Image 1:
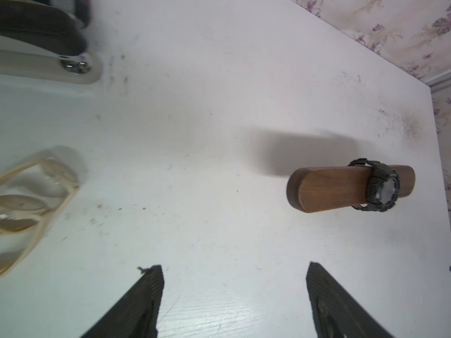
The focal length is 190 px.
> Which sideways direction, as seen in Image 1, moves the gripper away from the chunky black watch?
left
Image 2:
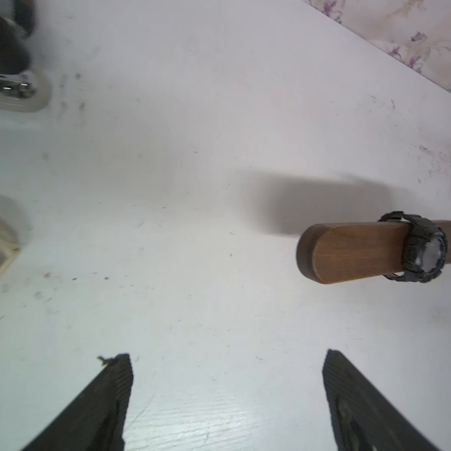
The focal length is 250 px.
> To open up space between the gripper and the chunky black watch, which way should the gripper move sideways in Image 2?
left
